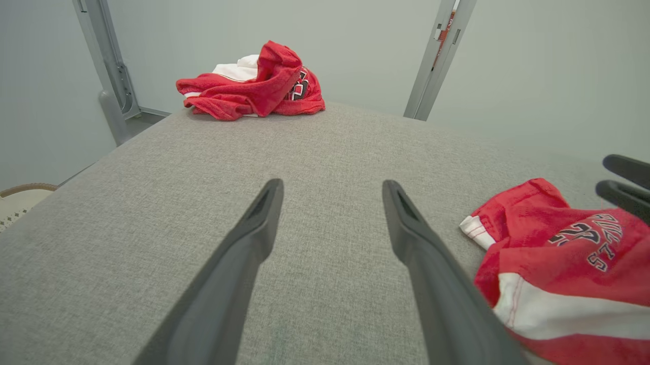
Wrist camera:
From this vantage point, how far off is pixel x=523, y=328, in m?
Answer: 0.148 m
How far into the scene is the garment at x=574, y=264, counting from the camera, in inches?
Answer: 6.6 in
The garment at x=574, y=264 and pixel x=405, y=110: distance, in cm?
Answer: 63.7 cm
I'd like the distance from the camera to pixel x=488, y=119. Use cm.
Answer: 71.1 cm
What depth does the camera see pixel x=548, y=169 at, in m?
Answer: 0.353 m
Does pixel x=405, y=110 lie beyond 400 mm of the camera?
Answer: Yes
